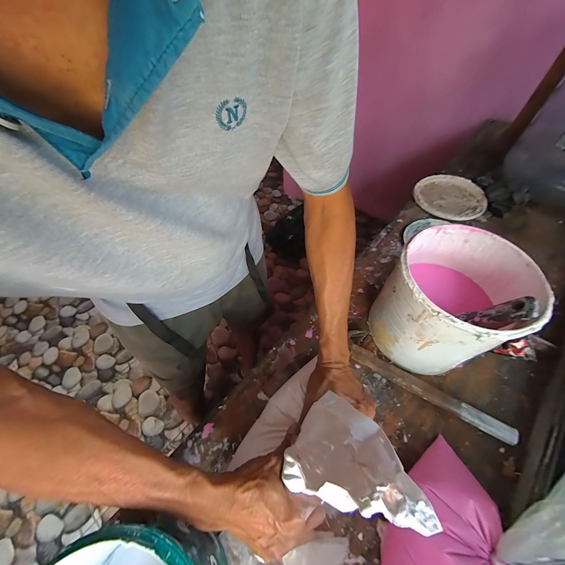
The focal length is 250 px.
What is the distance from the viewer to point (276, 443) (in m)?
0.33

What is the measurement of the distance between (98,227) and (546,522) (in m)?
0.50

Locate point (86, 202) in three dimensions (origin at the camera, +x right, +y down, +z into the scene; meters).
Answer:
(-0.137, -0.056, 0.176)

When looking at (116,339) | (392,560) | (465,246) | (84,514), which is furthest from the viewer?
(116,339)

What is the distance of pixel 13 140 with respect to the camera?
0.13 metres

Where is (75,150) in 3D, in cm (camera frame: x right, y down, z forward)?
(-13.2, -8.4, 16.1)

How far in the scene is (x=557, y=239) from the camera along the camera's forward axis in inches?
24.93

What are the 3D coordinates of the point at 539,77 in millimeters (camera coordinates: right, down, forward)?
(694, -554, 682)

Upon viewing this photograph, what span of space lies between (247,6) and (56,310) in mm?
1725

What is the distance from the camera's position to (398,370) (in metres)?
0.43

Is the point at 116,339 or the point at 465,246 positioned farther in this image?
the point at 116,339

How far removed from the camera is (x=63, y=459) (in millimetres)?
210

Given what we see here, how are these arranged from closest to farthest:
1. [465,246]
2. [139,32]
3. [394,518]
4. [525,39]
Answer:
[139,32]
[394,518]
[465,246]
[525,39]

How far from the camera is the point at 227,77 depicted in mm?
177

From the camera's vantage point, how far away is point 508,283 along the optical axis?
37.5cm

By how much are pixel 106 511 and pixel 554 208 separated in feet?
5.61

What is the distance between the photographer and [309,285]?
1.42 metres

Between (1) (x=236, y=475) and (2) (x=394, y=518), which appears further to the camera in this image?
(1) (x=236, y=475)

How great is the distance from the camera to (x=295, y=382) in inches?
14.43

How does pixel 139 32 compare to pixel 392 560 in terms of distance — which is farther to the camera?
pixel 392 560

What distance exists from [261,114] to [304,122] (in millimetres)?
38

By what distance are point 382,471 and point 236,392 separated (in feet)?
0.92

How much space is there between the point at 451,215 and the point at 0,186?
801 millimetres
